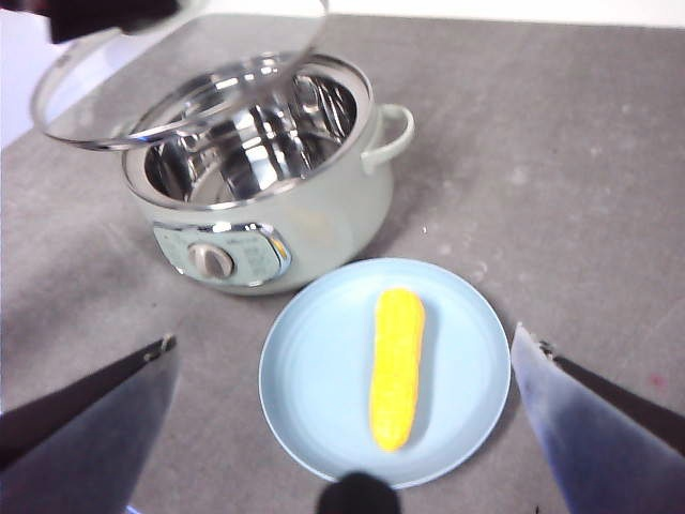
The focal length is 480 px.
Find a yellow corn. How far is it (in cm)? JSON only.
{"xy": [400, 316], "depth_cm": 38.8}
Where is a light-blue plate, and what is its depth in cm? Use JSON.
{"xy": [317, 356], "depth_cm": 41.7}
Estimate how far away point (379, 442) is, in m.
0.344
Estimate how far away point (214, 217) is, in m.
0.376
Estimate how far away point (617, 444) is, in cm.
9.2
